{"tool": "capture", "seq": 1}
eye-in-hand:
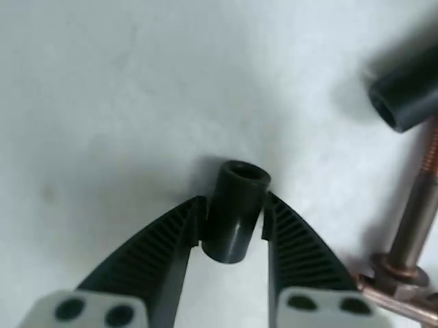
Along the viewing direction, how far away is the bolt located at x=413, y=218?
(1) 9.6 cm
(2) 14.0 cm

2

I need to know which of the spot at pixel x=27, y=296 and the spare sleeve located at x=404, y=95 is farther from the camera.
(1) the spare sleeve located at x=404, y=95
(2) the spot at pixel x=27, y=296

2

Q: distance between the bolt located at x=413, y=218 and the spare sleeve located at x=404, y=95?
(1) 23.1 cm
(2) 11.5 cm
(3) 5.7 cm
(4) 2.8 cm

3

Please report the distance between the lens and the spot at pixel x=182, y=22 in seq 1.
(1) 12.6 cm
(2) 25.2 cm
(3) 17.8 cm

1

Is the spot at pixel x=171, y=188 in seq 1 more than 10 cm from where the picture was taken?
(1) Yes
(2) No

1

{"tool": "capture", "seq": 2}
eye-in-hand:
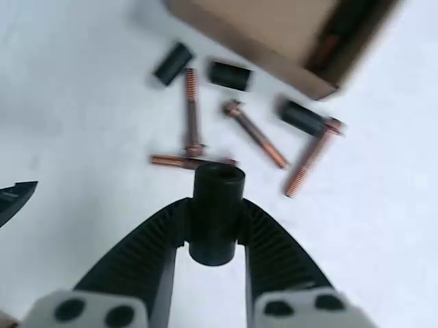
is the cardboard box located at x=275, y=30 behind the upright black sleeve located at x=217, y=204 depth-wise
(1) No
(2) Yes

2

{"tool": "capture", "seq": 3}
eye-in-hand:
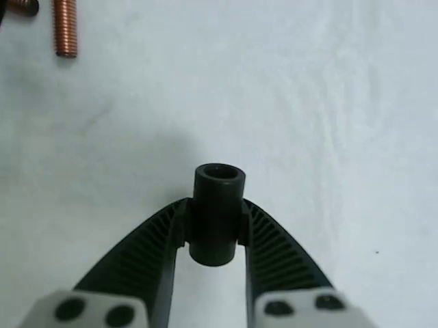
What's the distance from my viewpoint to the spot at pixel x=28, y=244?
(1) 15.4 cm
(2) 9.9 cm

1

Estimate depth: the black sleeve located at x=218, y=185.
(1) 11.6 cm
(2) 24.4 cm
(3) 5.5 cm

1

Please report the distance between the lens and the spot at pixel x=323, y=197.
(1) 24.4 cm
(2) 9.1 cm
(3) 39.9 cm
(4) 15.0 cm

4

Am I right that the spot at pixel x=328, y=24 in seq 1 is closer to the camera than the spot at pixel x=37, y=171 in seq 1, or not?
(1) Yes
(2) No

1

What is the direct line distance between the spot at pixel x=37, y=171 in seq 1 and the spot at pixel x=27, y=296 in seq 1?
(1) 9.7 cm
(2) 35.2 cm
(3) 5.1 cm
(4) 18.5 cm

1

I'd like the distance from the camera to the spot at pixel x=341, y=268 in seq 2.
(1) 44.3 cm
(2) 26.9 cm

2

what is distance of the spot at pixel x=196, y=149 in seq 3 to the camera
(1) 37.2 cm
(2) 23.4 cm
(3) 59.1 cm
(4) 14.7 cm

4

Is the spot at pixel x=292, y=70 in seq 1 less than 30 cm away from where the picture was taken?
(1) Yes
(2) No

1

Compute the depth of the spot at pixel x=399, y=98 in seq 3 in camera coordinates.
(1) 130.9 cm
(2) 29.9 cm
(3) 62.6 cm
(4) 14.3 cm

4

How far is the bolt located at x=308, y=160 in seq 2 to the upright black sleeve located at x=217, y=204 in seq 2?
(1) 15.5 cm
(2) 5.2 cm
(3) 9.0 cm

1

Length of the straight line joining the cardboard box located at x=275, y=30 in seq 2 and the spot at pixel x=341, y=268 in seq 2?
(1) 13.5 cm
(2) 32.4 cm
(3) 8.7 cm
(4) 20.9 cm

4

